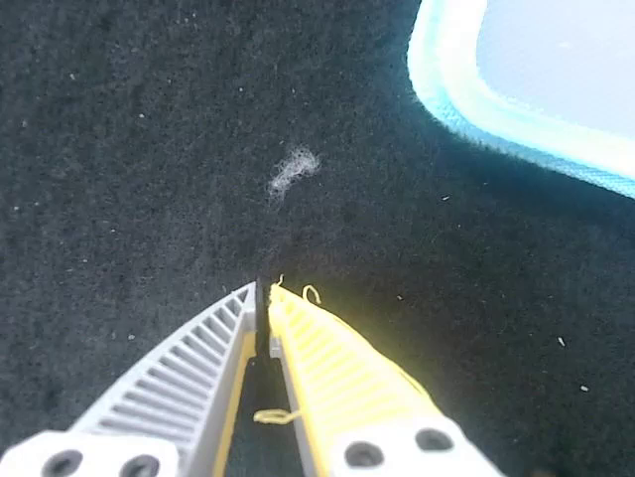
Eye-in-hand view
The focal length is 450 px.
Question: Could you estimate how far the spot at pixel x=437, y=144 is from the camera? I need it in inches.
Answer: 5.8

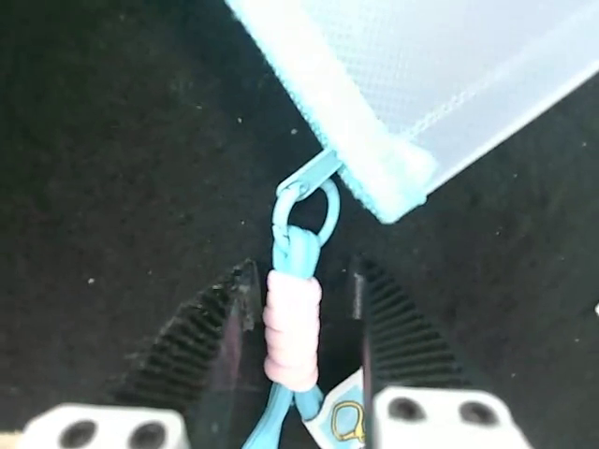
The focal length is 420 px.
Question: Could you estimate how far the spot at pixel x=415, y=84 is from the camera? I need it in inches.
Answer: 4.7

